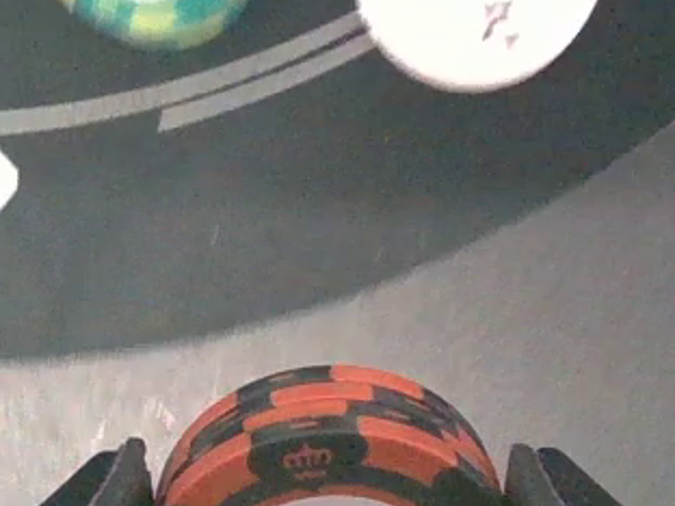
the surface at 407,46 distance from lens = 164 mm
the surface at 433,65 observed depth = 165 mm
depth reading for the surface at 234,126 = 169 mm
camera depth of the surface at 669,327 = 182 mm
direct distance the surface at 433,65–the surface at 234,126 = 41 mm
